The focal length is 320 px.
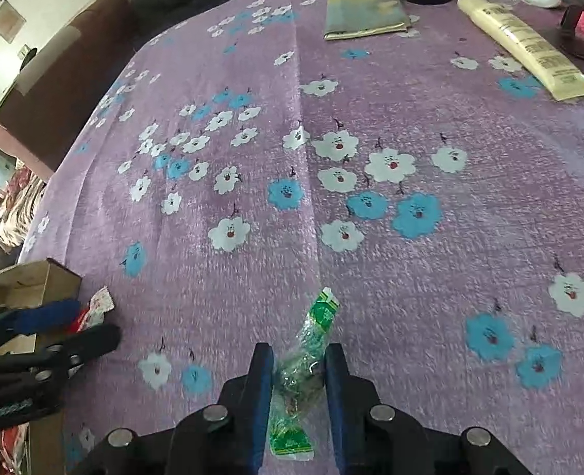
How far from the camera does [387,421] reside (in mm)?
70

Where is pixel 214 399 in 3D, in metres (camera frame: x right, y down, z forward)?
(-0.040, 0.081, 0.143)

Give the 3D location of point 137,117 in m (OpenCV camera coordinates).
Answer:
(-0.180, -0.145, 0.323)

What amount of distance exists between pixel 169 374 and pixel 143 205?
0.449 feet

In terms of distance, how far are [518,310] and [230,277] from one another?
0.147 meters

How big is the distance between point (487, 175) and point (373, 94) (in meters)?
0.095

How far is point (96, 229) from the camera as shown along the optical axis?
249 mm

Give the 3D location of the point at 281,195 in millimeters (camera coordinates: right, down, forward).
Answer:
(-6, -24, 183)

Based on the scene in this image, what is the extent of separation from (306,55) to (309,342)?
0.790ft

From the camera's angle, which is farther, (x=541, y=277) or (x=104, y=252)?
(x=104, y=252)

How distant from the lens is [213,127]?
0.242 m

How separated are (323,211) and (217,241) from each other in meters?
0.065

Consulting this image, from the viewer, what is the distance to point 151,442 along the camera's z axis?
6.6 cm

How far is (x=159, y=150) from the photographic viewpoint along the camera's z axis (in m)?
0.260

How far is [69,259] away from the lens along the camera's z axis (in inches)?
9.82

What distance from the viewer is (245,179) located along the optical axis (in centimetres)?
19.9

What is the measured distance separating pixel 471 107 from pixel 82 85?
1.461m

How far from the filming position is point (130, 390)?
6.44 inches

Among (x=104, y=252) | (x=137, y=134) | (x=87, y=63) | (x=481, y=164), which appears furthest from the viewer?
(x=87, y=63)

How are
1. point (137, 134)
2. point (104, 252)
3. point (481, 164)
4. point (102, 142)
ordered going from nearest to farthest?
1. point (481, 164)
2. point (104, 252)
3. point (137, 134)
4. point (102, 142)

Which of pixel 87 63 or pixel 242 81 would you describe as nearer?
pixel 242 81

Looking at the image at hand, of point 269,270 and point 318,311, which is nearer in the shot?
point 318,311

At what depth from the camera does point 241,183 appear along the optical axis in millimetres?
199
